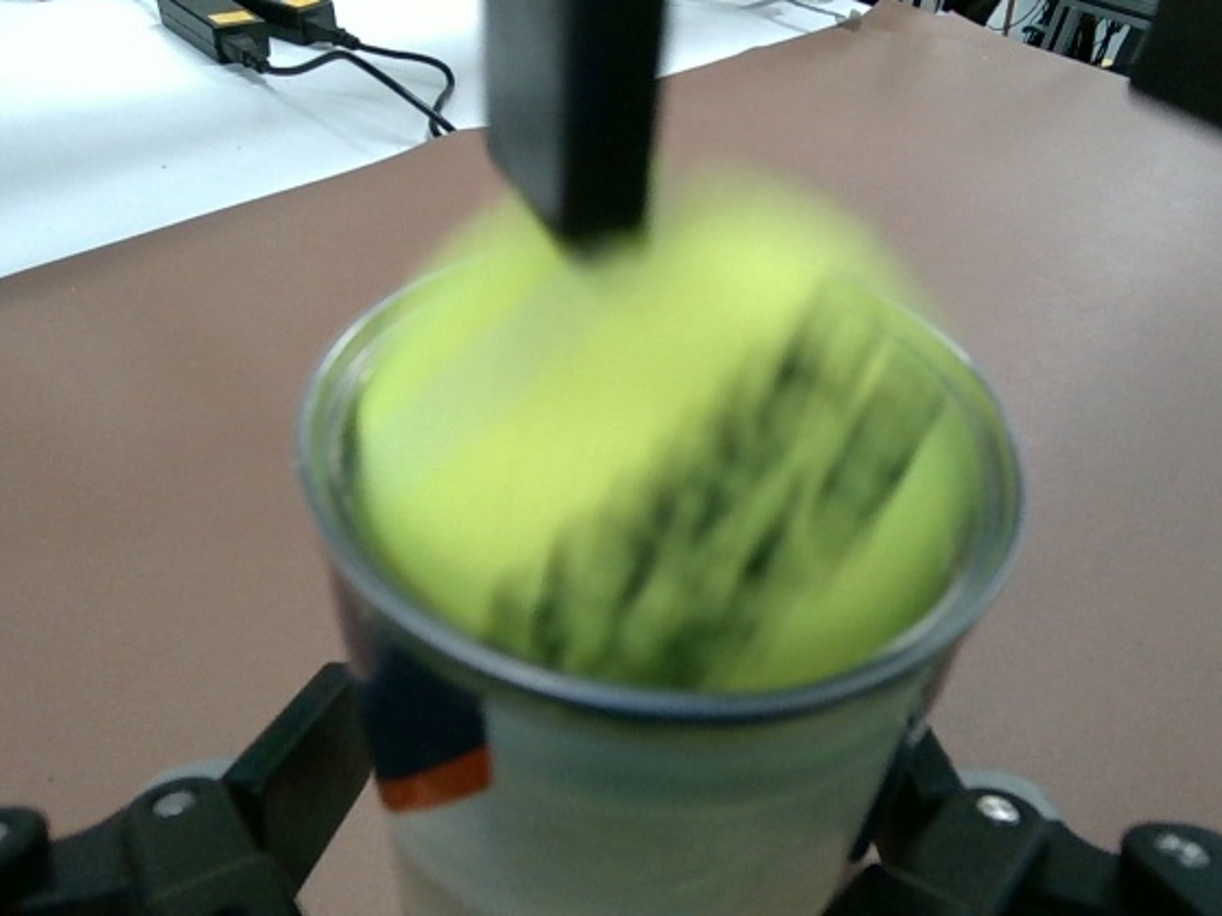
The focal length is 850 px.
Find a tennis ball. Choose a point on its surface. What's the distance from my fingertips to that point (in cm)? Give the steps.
Where the fingertips would meet: pixel (613, 721), depth: about 16.4 cm
Tennis ball: pixel (667, 458), depth: about 10.2 cm
Ahead = object depth - fingertip depth = 10.2 - 16.4 = -6.2 cm
Right of the fingertips: about 1.0 cm
Down from the fingertips: about -5.5 cm
Straight-line distance = sqrt(ahead^2 + right^2 + down^2) = sqrt((-6.2)^2 + 1.0^2 + (-5.5)^2) = 8.3 cm
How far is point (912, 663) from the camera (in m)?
0.09
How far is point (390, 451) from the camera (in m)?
0.10
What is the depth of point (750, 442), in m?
0.10
